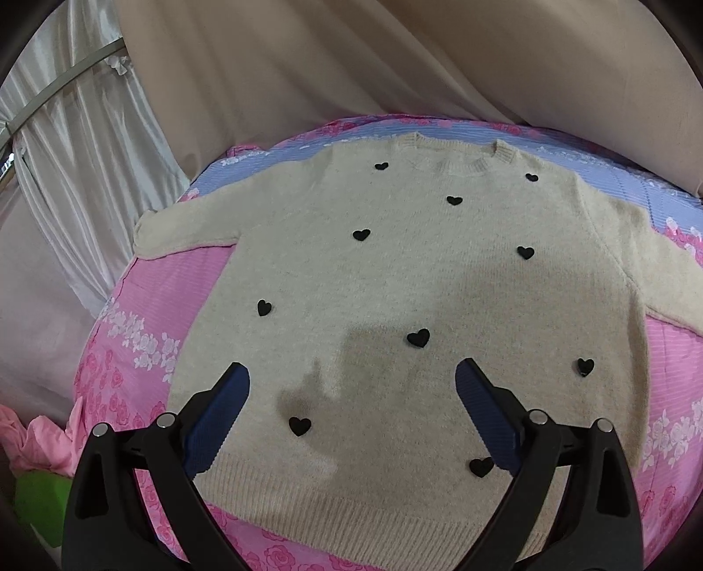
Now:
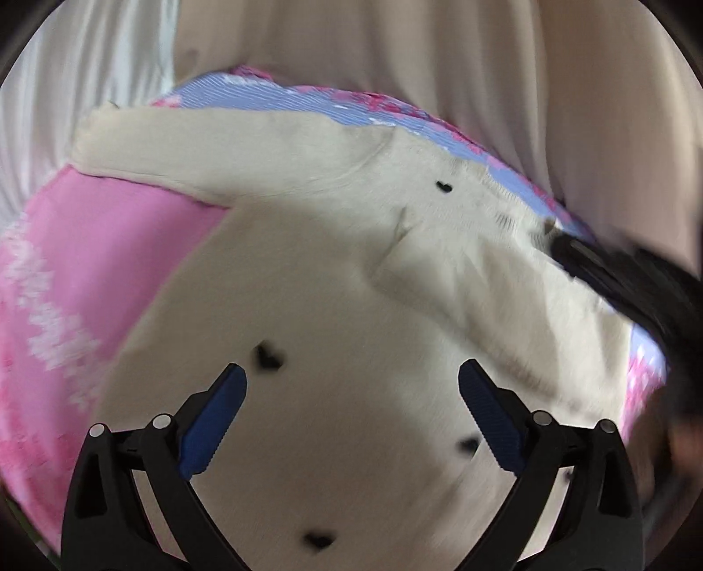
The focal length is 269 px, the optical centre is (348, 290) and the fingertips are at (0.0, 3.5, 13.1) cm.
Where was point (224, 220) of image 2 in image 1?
[233, 253]
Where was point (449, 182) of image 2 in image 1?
[385, 161]
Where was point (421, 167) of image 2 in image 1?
[360, 162]
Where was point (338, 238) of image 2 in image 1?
[307, 236]
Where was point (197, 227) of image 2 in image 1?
[222, 261]
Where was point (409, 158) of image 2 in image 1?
[349, 161]
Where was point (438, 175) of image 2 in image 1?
[376, 161]
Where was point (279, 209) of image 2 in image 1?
[266, 232]
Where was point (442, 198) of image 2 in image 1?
[380, 175]
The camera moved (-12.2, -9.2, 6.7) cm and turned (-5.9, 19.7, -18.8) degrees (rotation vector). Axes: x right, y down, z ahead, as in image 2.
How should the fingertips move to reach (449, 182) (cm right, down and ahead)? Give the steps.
Match in image 1: (385, 161)
Lens distortion: large, but it mostly cancels out here
Corrected for the turn = (385, 161) rotated by (5.9, -19.7, 18.8) degrees = (339, 132)
Disparity in x = 339 - 449 = -110 px
Pixels from centre = 339 - 348 = -9 px
Depth = (focal length · move right - pixels from centre · move ahead) / disparity = (269 · (-12.2) - (-9) · 6.7) / (-110) = (-3281.8 - (-60.3)) / (-110) = -3221.5 / (-110) = 29.3 cm
Right of the camera ≈ 12.3 cm
Down from the camera ≈ -13.1 cm
From the fingertips = (right, down, depth) - fingertips = (12.3, -13.1, 29.3) - (0.0, 3.5, 13.1) = (12.3, -16.6, 16.2) cm
Between the fingers? no
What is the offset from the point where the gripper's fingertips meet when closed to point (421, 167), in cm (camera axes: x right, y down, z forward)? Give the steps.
Match in image 1: (360, 162)
Lens distortion: large, but it mostly cancels out here
Corrected for the turn = (360, 162) rotated by (5.9, -19.7, 18.8) degrees = (315, 120)
Disparity in x = 315 - 421 = -106 px
Pixels from centre = 315 - 348 = -33 px
Depth = (focal length · move right - pixels from centre · move ahead) / disparity = (269 · (-12.2) - (-33) · 6.7) / (-106) = (-3281.8 - (-221.1)) / (-106) = -3060.7 / (-106) = 28.9 cm
Right of the camera ≈ 8.7 cm
Down from the camera ≈ -14.7 cm
From the fingertips = (right, down, depth) - fingertips = (8.7, -14.7, 28.9) - (0.0, 3.5, 13.1) = (8.7, -18.2, 15.8) cm
Between the fingers? no
